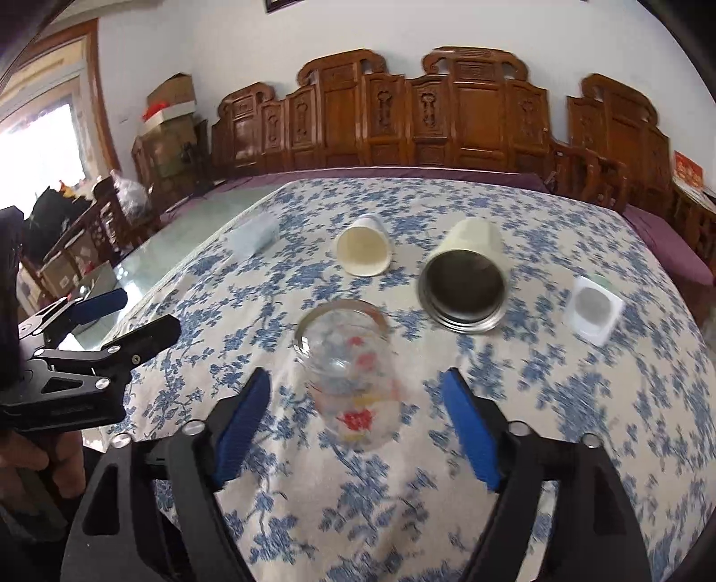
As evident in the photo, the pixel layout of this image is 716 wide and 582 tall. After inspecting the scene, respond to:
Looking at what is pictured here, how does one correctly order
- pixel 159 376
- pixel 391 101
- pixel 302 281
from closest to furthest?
pixel 159 376, pixel 302 281, pixel 391 101

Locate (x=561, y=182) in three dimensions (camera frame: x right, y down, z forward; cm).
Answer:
(76.5, -44.4, 74.2)

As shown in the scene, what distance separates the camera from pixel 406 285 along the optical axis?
33.5 cm

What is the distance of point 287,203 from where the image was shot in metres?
0.628

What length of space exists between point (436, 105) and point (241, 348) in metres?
1.329

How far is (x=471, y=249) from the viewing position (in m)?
0.216

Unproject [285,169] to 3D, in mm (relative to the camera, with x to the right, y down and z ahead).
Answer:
(-424, -797, 1485)

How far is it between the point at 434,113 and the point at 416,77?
23.6cm

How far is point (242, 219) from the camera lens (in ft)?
1.983

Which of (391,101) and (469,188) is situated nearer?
(469,188)

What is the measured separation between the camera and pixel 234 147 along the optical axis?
5.090 feet

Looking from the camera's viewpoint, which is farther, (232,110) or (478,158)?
(232,110)

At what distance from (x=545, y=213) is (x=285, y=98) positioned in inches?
60.53

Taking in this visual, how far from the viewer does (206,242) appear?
540 millimetres

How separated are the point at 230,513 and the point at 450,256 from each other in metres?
0.295

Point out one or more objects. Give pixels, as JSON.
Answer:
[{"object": "clear glass cup", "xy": [354, 376]}]

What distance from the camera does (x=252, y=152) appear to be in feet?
4.981

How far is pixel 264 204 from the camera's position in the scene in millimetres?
651
